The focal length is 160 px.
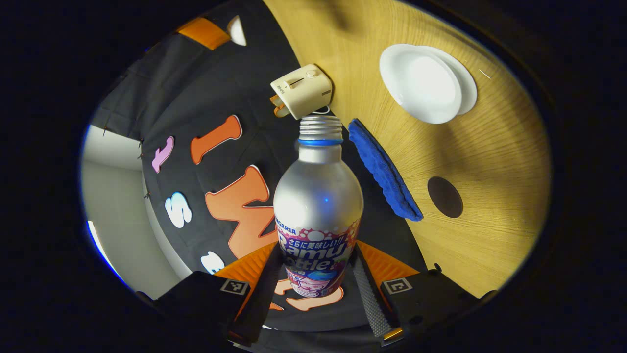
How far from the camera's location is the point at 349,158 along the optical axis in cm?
57.7

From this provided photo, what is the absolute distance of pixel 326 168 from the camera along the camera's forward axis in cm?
9.4

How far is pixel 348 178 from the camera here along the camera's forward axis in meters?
0.10

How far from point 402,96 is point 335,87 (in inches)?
13.51

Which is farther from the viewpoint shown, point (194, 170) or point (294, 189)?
point (194, 170)

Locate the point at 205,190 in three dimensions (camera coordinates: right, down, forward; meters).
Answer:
(-0.520, 0.062, 0.633)

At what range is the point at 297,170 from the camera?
9.8cm

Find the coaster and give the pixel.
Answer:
(445, 197)

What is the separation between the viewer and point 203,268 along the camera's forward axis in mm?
576

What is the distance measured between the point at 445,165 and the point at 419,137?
72 mm

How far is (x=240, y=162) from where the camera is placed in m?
0.63

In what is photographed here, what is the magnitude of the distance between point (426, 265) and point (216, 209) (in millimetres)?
1035

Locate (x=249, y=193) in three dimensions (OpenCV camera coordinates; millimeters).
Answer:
(-253, 65, 594)

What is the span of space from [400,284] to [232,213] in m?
0.67

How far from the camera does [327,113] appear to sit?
60.8 centimetres

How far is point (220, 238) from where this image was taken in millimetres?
598

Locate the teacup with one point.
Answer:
(422, 82)

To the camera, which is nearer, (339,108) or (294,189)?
(294,189)

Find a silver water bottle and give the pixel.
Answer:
(318, 201)

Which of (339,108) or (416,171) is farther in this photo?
(339,108)
